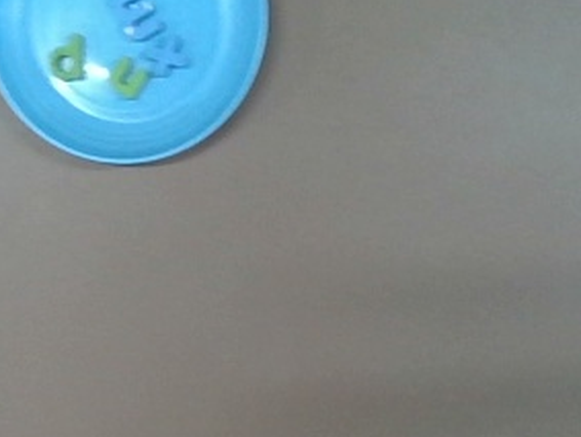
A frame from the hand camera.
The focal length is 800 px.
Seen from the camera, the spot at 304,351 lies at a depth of 24.2 in.
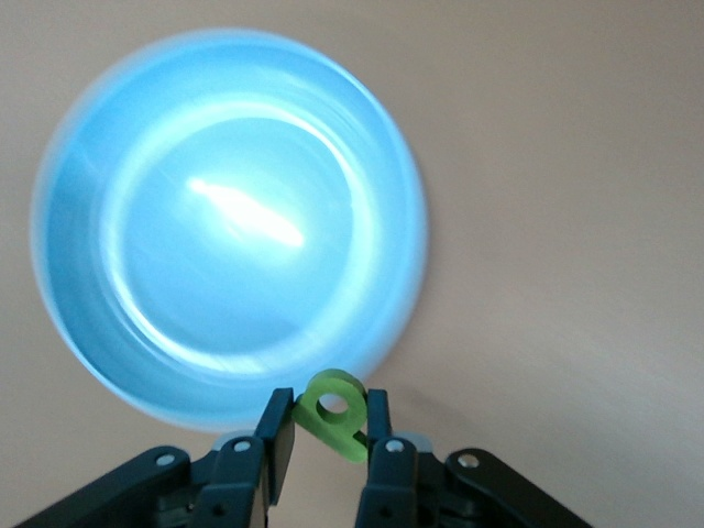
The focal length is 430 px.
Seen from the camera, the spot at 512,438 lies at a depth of 8.6 in.
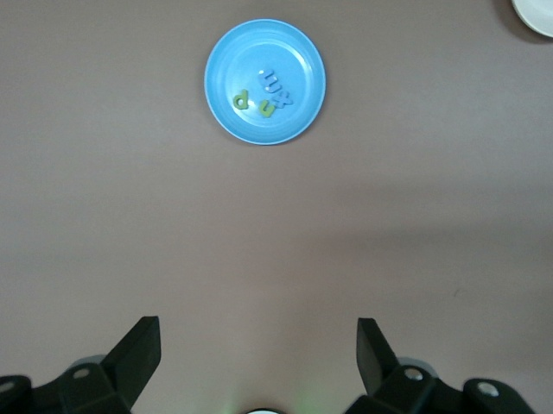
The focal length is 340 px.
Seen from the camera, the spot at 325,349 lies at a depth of 26.1 in.
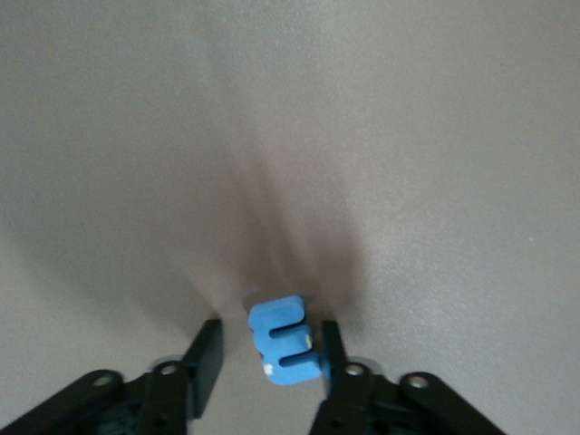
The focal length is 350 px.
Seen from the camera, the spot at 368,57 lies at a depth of 5.2 in.
